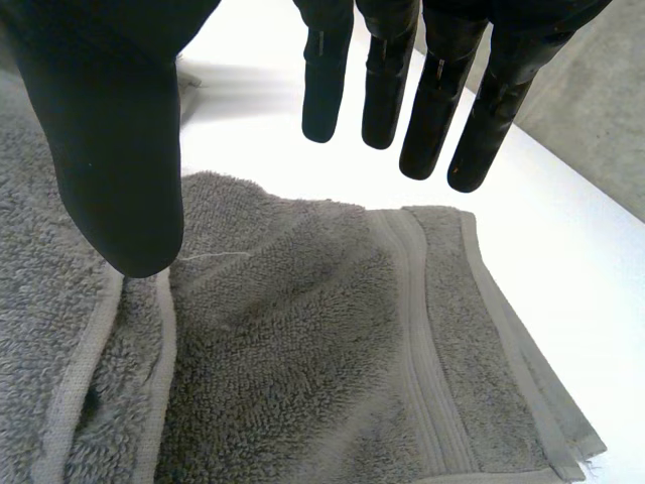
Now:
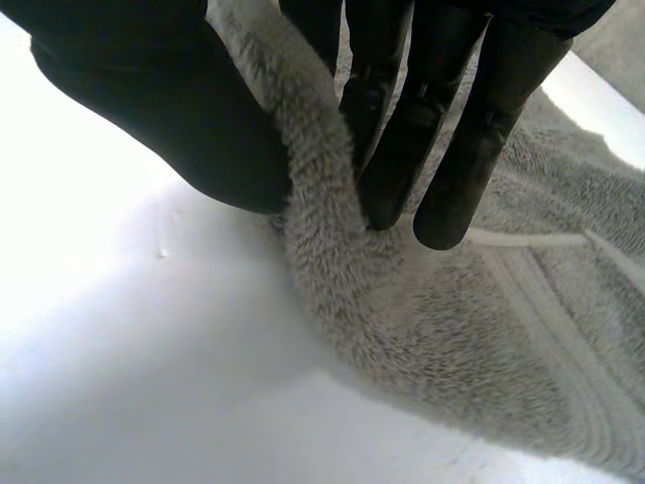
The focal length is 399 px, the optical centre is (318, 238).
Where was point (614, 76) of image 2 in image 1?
[551, 143]
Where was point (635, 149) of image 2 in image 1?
[573, 207]
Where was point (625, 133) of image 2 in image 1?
[564, 194]
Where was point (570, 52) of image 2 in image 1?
[514, 125]
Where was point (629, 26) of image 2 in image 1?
[555, 106]
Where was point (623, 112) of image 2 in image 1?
[561, 174]
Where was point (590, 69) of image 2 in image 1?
[531, 138]
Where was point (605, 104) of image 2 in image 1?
[546, 169]
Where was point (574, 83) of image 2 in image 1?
[520, 154]
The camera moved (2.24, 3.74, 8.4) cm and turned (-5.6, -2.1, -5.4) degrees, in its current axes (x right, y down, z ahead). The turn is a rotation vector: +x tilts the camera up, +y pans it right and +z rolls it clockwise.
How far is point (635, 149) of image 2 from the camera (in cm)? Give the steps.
Match in image 1: (573, 207)
Lens distortion: small
Corrected for the turn = (573, 207) rotated by (5.6, 2.1, 5.4) degrees = (600, 192)
Disparity in y = 192 - 149 = 43 px
Pixels from centre = 192 - 238 = -46 px
Depth = (focal length × move down - pixels from centre × move ahead) / disparity = (399 × 3.74 - (-46) × 8.4) / 43 = (1492.26 - (-386.4)) / 43 = 1878.66 / 43 = 43.7 cm
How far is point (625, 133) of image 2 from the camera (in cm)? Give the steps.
Match in image 1: (564, 194)
Lens distortion: small
Corrected for the turn = (564, 194) rotated by (5.6, 2.1, 5.4) degrees = (593, 178)
Disparity in y = 178 - 133 = 45 px
Pixels from centre = 178 - 238 = -60 px
Depth = (focal length × move down - pixels from centre × move ahead) / disparity = (399 × 3.74 - (-60) × 8.4) / 45 = (1492.26 - (-504)) / 45 = 1996.26 / 45 = 44.4 cm
